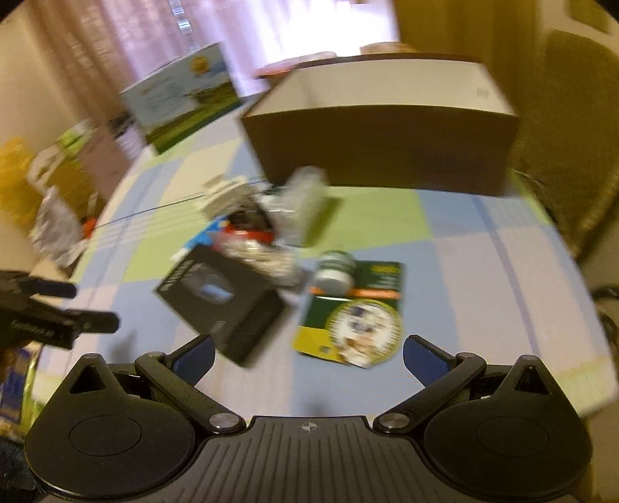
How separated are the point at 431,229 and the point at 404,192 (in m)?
0.07

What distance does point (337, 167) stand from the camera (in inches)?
14.11

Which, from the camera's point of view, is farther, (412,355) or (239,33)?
(239,33)

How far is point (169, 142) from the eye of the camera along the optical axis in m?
0.62

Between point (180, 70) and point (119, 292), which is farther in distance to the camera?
point (180, 70)

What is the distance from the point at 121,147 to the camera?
48.45 inches

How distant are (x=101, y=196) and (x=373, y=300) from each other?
1.31 meters

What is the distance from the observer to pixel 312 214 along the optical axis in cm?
33.3

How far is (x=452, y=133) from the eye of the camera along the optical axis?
10.28 inches

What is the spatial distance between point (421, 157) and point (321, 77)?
0.30m

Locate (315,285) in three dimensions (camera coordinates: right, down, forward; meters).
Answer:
(0.007, 0.017, 0.296)

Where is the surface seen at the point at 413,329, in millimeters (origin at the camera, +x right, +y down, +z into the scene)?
(93, 54, 242)

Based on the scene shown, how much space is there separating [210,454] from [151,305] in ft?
1.15

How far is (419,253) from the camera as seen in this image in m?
0.29

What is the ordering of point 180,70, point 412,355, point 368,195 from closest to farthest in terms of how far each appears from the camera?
point 412,355 < point 368,195 < point 180,70

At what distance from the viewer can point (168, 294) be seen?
28.2cm

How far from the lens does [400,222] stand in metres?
0.32

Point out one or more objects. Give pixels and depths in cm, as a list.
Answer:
- small white jar (335, 271): 26.7 cm
- green card pack (354, 312): 26.6 cm
- black product box (222, 299): 25.7 cm
